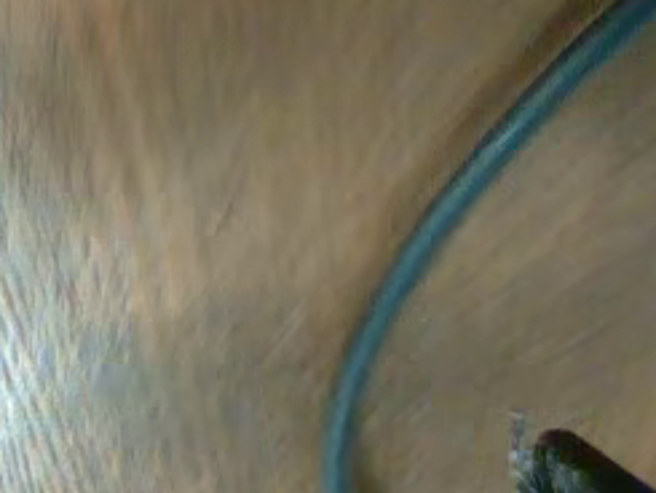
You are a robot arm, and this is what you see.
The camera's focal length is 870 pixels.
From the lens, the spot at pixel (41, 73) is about 9cm away.
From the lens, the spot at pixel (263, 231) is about 11cm away.
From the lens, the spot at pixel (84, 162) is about 10cm away.
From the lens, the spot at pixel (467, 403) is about 14cm away.
